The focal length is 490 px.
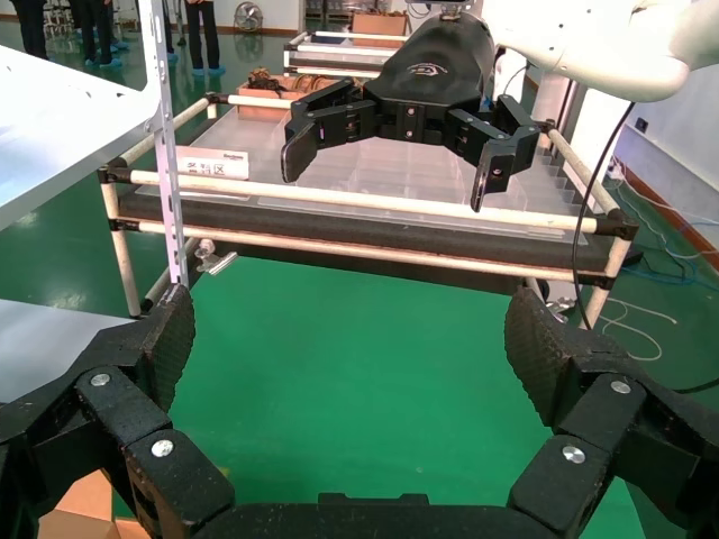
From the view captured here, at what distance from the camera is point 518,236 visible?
1029 millimetres

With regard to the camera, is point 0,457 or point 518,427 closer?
point 0,457

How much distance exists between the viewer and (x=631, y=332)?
2134 millimetres

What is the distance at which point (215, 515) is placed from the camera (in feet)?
0.239

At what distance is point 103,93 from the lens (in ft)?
1.967

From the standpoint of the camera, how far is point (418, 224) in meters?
1.043

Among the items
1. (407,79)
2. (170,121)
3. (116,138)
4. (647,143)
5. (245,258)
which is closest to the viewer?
(407,79)

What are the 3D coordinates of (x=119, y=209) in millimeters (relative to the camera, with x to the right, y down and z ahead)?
(-534, -134, 1052)

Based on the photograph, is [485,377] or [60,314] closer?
[485,377]

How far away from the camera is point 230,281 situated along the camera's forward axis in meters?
0.775

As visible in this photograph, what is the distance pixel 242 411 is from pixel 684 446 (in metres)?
0.523

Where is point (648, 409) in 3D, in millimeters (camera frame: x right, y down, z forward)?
(63, 31, 111)

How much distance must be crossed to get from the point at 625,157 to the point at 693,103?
2.198 ft

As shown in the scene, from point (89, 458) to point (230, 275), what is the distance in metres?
0.703

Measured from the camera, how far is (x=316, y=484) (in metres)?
0.498

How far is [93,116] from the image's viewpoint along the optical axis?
562mm

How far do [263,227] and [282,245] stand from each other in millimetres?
59

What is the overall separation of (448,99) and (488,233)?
29.72 inches

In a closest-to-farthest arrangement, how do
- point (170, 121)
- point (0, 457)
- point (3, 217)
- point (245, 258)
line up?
point (0, 457)
point (3, 217)
point (170, 121)
point (245, 258)

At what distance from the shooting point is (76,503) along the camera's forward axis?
15.33 inches

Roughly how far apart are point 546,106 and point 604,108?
273 millimetres

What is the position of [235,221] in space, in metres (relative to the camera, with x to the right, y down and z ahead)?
(-0.272, -0.104, 1.051)

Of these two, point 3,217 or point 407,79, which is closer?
point 407,79
